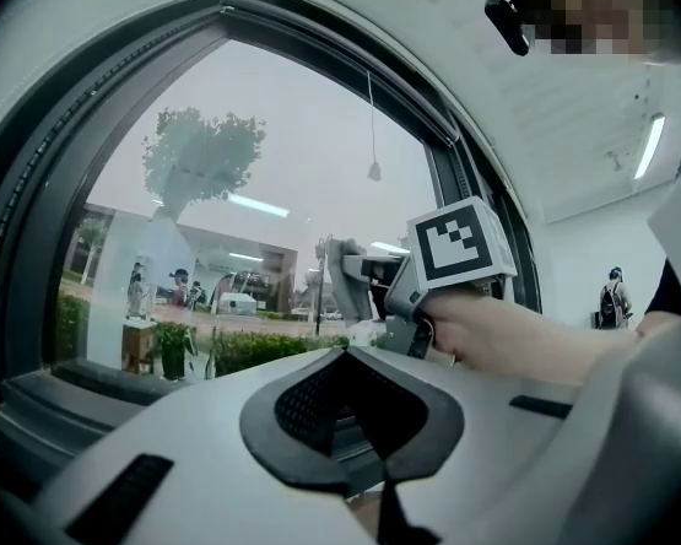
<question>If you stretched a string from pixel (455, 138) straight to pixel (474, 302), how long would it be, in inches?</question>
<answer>Approx. 27.9 in.</answer>
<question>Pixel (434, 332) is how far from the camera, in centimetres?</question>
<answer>Approx. 15.7 cm.</answer>
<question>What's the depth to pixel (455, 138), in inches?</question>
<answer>Approx. 20.0 in.</answer>
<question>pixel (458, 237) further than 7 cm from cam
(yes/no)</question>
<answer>Yes.</answer>
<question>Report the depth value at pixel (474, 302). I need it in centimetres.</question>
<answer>Approx. 12.9 cm.</answer>
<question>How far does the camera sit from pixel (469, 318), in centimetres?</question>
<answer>Approx. 12.9 cm.</answer>
